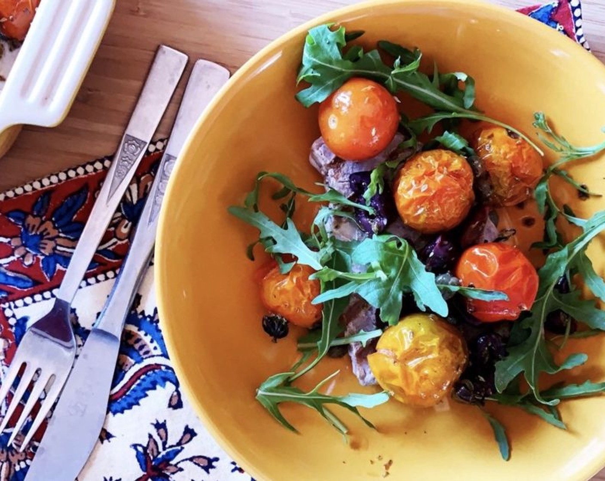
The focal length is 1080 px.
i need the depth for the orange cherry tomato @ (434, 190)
Roughly 42.5 cm from the viewpoint.
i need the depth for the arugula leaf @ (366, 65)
Roughly 43.4 cm from the viewpoint.
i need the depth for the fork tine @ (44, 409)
Roughly 47.4 cm from the viewpoint.
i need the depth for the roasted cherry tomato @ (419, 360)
Roughly 42.5 cm from the viewpoint.
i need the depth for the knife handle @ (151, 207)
Roughly 47.6 cm from the viewpoint.
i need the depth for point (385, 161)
Roughly 44.6 cm from the viewpoint.
